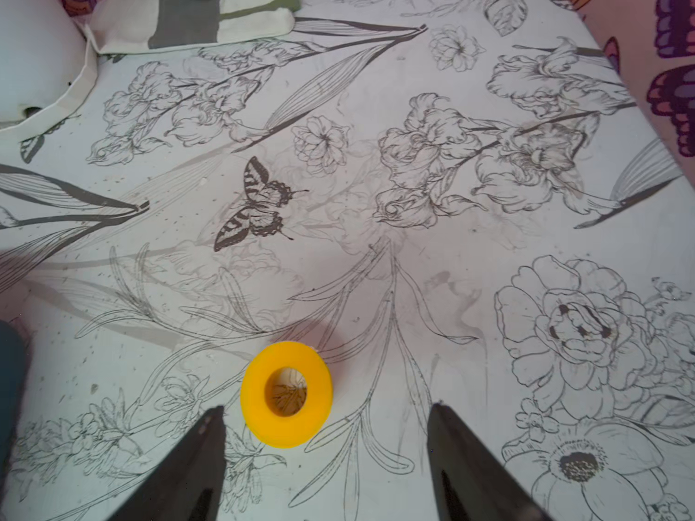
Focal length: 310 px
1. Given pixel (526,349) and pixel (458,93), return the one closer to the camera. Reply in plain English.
Pixel (526,349), it seems.
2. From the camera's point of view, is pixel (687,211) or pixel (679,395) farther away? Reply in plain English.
Probably pixel (687,211).
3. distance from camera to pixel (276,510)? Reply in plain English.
19.9 centimetres, roughly.
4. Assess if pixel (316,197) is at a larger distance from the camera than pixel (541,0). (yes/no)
No.
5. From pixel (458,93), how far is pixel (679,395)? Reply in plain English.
I get 27.3 centimetres.
